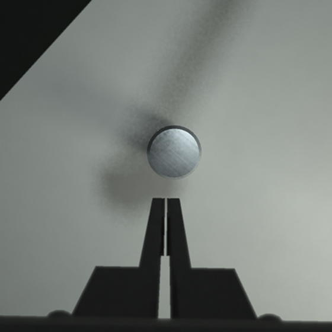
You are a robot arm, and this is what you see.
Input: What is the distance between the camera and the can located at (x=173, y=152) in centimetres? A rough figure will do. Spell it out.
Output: twenty-two centimetres
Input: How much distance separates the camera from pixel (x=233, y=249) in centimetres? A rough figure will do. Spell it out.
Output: thirty-nine centimetres
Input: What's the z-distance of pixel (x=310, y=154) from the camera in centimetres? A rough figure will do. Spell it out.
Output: thirty-five centimetres
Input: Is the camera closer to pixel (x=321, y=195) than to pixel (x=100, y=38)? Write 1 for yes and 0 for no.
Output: 0
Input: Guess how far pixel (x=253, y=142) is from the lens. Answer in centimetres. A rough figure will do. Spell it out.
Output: thirty-four centimetres
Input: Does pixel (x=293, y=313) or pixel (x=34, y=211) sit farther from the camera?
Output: pixel (x=293, y=313)
